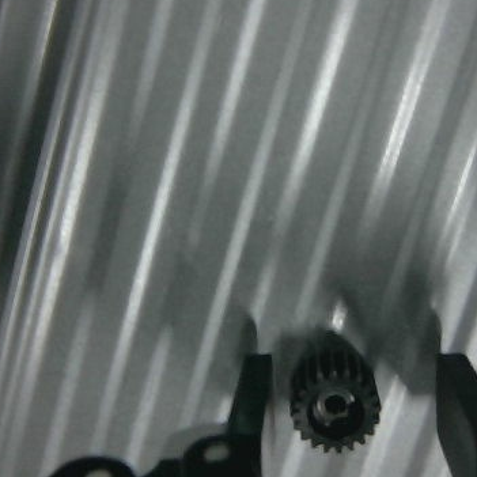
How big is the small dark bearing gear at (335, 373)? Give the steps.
True span ≈ 2.6 cm
Edges: (335, 333), (335, 449)
Span in pixels = 449 − 333 = 116 px
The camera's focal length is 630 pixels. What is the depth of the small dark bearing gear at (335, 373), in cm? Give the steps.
Depth = focal length × true span ÷ span in pixels = 630 × 2.6 ÷ 116 = 14.1 cm
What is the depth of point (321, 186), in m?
0.15
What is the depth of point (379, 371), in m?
0.16
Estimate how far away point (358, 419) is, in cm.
14.9
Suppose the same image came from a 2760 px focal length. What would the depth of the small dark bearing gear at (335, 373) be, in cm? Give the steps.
Depth = focal length × true span ÷ span in pixels = 2760 × 2.6 ÷ 116 = 61.9 cm
